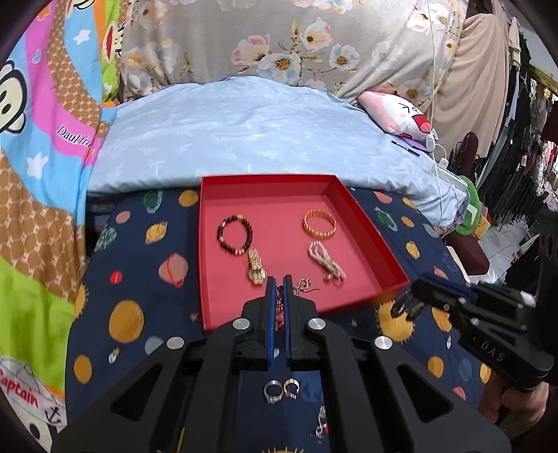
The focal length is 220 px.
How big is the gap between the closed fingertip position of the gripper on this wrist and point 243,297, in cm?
13.0

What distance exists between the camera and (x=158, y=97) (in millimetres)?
669

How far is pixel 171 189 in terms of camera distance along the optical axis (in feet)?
1.16

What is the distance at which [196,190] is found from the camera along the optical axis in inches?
14.36

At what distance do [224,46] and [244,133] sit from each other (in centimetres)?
66.9

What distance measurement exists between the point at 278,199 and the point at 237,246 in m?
0.13

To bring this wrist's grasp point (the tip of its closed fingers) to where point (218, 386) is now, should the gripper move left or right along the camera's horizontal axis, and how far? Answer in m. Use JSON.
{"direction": "left", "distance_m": 0.017}

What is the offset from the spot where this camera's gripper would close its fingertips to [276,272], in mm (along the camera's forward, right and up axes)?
(145, -3, -25)

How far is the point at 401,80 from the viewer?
845 mm

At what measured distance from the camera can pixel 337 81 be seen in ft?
3.09

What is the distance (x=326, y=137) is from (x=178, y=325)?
590 millimetres

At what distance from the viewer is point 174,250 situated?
0.27 metres

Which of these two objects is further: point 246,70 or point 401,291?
point 246,70

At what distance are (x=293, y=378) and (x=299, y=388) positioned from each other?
0.01 metres

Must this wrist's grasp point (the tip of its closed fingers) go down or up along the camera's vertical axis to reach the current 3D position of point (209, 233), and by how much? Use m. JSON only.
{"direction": "up", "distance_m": 0.024}

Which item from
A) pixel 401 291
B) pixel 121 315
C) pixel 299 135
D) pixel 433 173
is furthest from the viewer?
pixel 433 173

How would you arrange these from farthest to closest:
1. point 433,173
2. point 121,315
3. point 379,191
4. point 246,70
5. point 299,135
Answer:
point 246,70
point 433,173
point 299,135
point 379,191
point 121,315

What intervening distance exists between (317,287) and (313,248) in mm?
60

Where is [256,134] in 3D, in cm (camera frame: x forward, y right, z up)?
(49.8, -5.5, 22.9)

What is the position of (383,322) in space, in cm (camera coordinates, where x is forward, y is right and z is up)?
(23.6, 13.6, -12.6)

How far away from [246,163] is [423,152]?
0.93 meters

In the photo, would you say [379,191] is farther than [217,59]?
No

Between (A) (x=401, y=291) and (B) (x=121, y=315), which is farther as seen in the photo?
(A) (x=401, y=291)

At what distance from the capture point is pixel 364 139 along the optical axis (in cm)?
67.2

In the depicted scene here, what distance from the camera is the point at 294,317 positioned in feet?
0.27

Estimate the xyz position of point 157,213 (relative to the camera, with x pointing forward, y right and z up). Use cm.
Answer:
(31.8, -20.4, 2.2)

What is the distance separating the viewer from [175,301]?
8.71 inches
